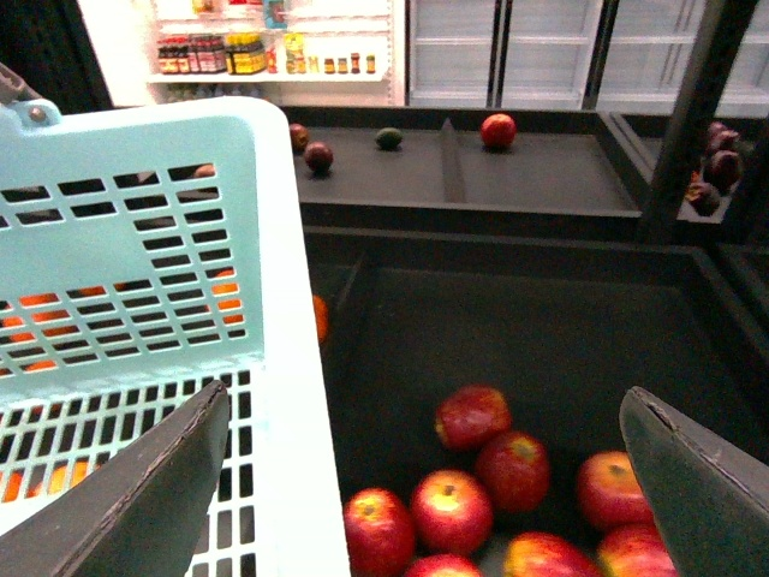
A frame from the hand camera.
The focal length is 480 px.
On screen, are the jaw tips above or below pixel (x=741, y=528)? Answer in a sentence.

The jaw tips appear above pixel (x=741, y=528) in the picture.

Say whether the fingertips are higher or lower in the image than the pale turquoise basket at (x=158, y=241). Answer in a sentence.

The fingertips are lower in the image.

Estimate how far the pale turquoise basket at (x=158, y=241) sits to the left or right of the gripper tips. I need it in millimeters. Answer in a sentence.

I need to move sideways to line up with the pale turquoise basket at (x=158, y=241), and the move is 158 millimeters left.

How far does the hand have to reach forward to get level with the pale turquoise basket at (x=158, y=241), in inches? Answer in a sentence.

In the gripper's forward direction, the gap from the tips to the pale turquoise basket at (x=158, y=241) measures 8.4 inches.

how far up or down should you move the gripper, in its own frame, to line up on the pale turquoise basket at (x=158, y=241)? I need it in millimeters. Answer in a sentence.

The gripper's vertical error to the pale turquoise basket at (x=158, y=241), expressed in its own frame, is 57 millimeters down.

